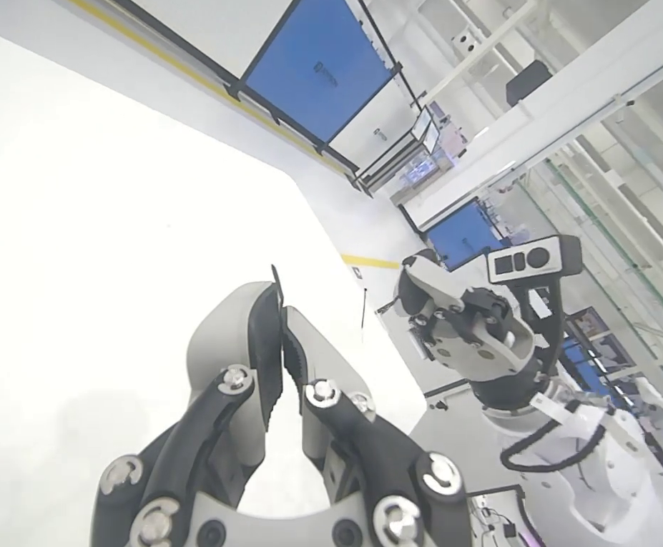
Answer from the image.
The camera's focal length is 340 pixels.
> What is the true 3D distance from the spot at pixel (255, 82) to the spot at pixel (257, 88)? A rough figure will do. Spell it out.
five centimetres
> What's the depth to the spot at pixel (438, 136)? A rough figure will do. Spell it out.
three hundred fifty-seven centimetres
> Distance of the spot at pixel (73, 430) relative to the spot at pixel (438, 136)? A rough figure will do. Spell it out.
three hundred eighty-eight centimetres
